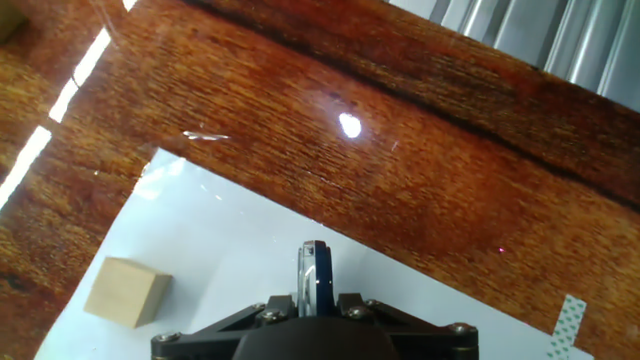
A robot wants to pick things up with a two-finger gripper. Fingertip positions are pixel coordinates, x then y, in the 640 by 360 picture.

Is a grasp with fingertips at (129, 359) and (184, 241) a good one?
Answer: Yes

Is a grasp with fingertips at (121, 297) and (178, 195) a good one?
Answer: No

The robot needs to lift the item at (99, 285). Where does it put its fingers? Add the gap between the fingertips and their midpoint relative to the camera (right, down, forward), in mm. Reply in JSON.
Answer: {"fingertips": [[93, 275], [178, 304]], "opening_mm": 53, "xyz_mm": [-109, 67, 265]}

